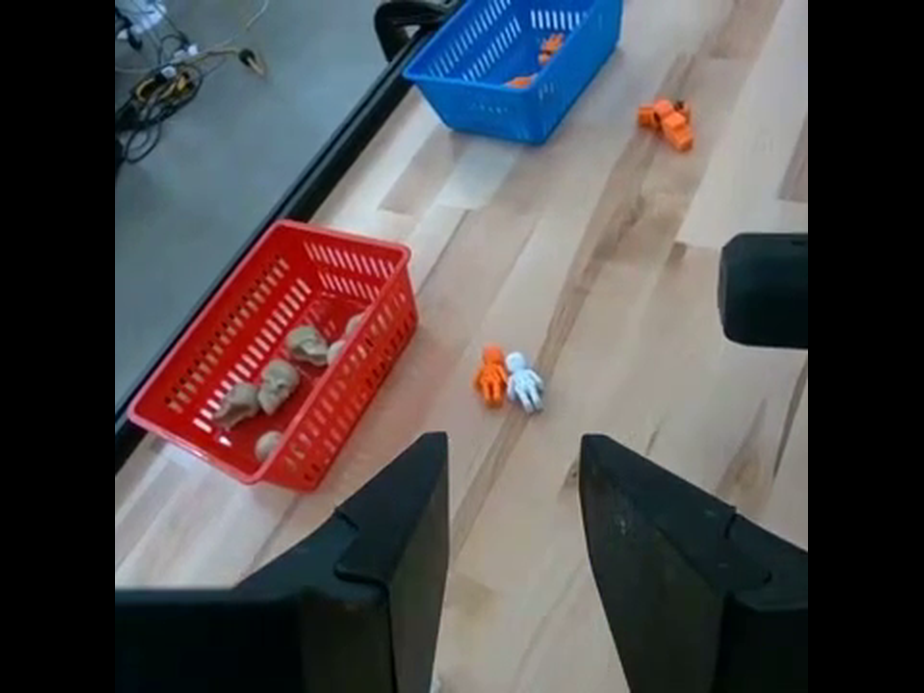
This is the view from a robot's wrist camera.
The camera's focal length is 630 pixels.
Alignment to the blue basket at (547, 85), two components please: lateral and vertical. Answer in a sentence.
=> In the wrist camera view, aligning the jaws with the blue basket at (547, 85) takes a move of 1.9 inches to the right and 3.2 inches up.
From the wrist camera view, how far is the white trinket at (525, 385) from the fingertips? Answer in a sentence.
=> The distance from the fingertips to the white trinket at (525, 385) is 8.8 inches.
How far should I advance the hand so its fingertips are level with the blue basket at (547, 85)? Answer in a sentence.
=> Measured along the approach axis, the fingertips are short of the blue basket at (547, 85) by 14.2 inches.
